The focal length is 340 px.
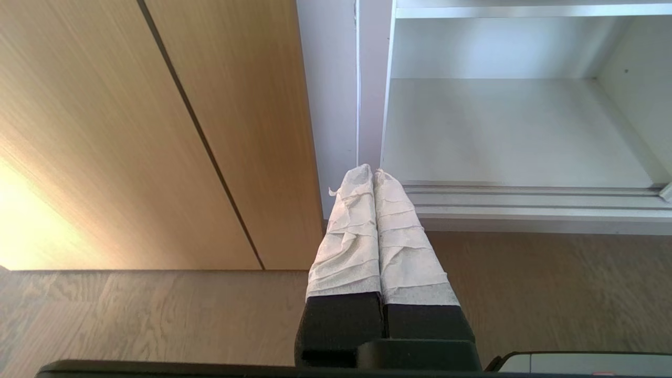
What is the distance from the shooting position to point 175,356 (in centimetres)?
71.9

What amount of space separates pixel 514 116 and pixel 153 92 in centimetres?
99.7

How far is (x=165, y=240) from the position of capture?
72.5 centimetres

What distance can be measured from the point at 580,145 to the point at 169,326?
1172 millimetres

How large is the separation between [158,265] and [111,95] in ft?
1.609

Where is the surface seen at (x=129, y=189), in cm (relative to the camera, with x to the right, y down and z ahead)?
(-36.7, -0.6, 59.7)

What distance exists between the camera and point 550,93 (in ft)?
3.628

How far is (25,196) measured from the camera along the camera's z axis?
2.045ft

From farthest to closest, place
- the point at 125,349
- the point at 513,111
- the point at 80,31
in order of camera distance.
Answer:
the point at 513,111, the point at 125,349, the point at 80,31

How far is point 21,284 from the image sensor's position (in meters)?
0.870

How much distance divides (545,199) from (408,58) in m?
0.604

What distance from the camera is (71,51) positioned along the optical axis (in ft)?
1.314

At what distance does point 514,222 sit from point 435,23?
63.3 cm

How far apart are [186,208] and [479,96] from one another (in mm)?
948

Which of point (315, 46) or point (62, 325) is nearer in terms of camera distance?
point (315, 46)

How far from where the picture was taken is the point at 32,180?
0.588 m

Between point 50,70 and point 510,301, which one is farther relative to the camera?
point 510,301

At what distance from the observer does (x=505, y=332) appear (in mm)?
734

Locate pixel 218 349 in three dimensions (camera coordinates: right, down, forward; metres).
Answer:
(-0.257, 0.337, 0.728)

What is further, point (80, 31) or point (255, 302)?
point (255, 302)

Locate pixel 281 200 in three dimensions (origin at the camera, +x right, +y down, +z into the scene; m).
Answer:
(-0.103, 0.014, 0.621)

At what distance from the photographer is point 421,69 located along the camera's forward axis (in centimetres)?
115.2

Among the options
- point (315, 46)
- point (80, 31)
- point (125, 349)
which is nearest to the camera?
point (80, 31)
